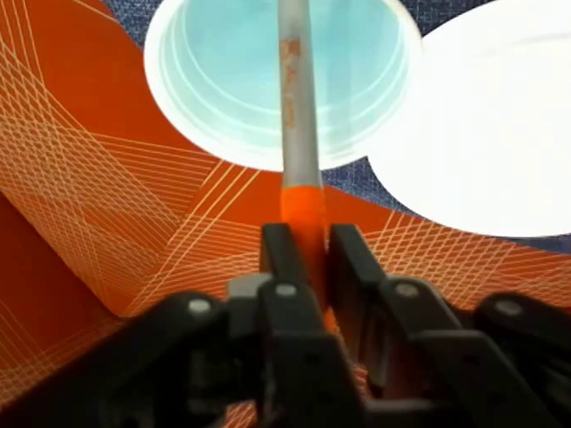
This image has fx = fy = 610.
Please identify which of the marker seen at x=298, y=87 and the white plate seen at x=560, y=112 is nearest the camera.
the marker

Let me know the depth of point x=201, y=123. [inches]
about 9.8 inches

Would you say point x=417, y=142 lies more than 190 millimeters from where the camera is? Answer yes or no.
yes

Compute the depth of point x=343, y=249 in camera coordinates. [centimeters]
about 15.6 centimeters

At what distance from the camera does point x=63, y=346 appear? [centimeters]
about 103.3 centimeters

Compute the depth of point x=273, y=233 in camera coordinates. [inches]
about 6.3 inches

